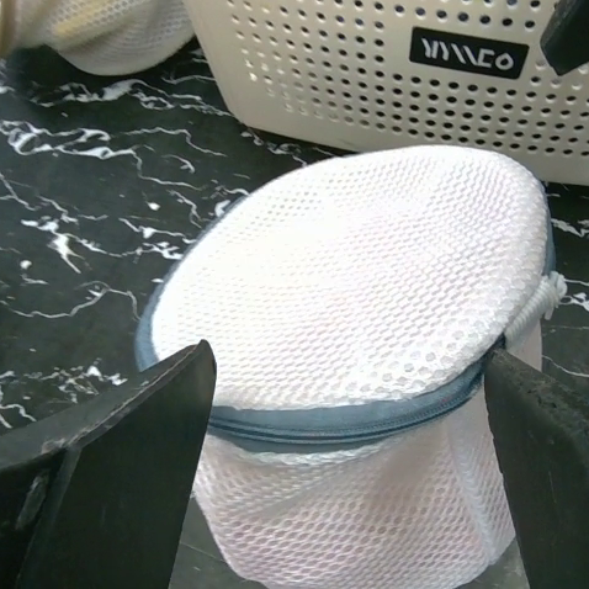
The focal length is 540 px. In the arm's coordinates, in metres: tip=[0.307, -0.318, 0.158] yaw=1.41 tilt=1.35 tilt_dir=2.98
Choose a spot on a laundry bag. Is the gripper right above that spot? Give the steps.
Laundry bag: at (354, 286)
Spot straight below the gripper: (346, 365)
Error right in the picture ≈ 0.002 m
Error up in the picture ≈ 0.031 m
Picture right, in the arm's axes = (cos(yaw), sin(yaw)) = (cos(1.41), sin(1.41)) = (0.160, 0.987)
Picture up, in the arm's axes = (-sin(yaw), cos(yaw)) = (-0.987, 0.160)
Move = error right · picture right + error up · picture up = 0.002 · (0.160, 0.987) + 0.031 · (-0.987, 0.160) = (-0.030, 0.007) m
Goal = tip + move = (0.307, -0.318) + (-0.030, 0.007) = (0.277, -0.311) m
Length of the move = √((-0.030)² + 0.007²) = 0.031 m
Lined up (within 0.02 m)? 0.031 ≥ 0.02, so no
